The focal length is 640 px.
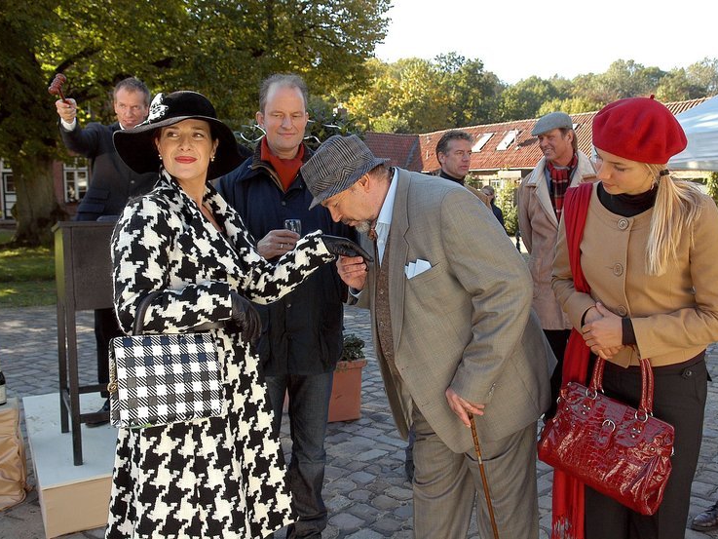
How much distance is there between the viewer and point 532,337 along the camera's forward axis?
2496mm

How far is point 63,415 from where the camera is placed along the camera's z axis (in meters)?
4.17

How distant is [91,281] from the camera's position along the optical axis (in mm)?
3587

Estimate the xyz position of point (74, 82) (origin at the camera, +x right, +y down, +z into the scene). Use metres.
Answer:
(-7.42, -4.88, 16.61)

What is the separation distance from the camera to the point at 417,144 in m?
39.4

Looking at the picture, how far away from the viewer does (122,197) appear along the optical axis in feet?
14.5

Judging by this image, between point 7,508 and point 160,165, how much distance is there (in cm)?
251

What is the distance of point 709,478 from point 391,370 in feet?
9.57

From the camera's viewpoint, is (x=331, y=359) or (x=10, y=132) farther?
(x=10, y=132)

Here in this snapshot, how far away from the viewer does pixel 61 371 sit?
4.32 m

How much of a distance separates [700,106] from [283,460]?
20.2ft

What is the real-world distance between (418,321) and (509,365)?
0.39 meters

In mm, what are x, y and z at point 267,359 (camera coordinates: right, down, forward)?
(-449, 439, 3127)

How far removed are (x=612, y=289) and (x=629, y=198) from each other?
338mm

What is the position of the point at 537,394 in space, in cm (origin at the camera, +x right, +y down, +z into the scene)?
(68, 48, 245)

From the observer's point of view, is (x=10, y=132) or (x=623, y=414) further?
(x=10, y=132)

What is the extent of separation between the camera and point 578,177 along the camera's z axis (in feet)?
14.9

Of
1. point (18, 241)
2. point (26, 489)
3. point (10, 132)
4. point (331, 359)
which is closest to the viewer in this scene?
point (331, 359)

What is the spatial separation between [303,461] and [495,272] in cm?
164

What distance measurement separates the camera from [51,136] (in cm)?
1623

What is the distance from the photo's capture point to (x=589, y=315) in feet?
7.69

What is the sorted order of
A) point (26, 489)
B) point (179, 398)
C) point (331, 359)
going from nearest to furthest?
point (179, 398), point (331, 359), point (26, 489)
